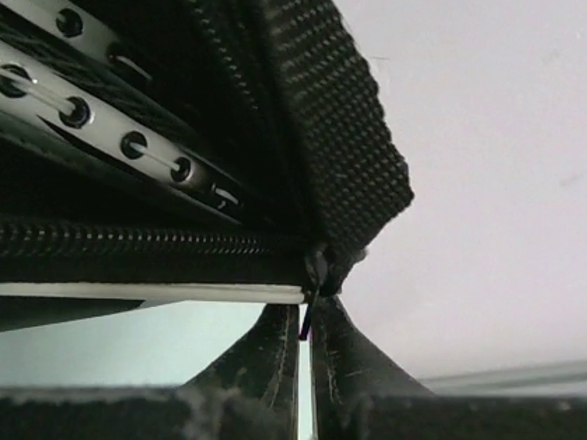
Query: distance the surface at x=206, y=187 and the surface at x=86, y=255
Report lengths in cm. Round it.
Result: 3 cm
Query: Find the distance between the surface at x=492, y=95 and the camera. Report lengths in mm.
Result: 312 mm
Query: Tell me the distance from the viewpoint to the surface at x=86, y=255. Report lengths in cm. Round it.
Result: 10 cm
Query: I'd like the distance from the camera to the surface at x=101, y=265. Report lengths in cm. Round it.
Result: 10 cm
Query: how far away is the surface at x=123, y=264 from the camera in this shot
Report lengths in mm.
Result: 99 mm
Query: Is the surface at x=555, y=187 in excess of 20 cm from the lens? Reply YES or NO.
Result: YES
